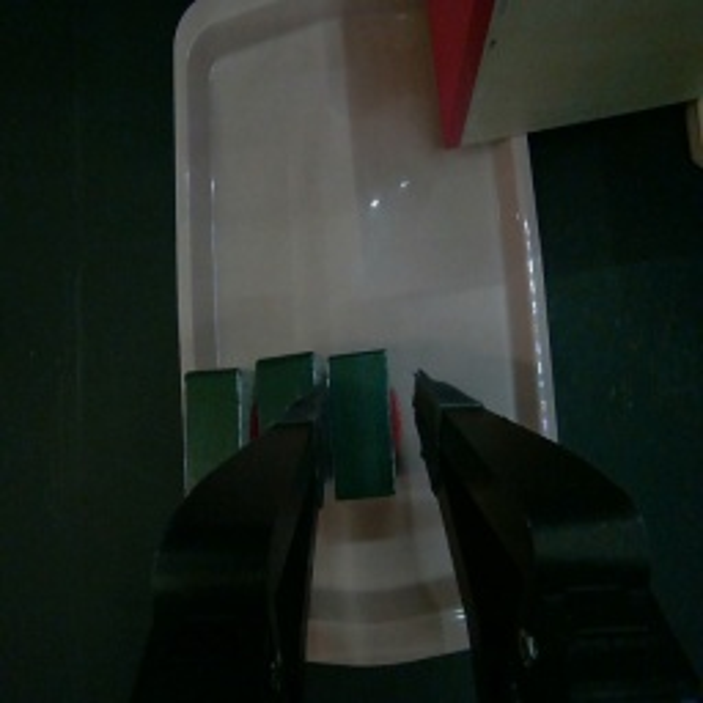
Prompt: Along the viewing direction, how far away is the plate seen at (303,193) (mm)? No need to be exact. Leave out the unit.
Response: 187

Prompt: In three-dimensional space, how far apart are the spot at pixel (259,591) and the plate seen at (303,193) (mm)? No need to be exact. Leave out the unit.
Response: 142

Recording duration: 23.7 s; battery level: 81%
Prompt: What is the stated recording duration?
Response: 23.7 s

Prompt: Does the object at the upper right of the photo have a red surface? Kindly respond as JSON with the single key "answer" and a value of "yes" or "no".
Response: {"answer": "yes"}

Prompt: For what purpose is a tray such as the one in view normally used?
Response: Carrying or holding items

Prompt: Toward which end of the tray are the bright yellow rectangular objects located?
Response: They are green, not yellow; the near end.

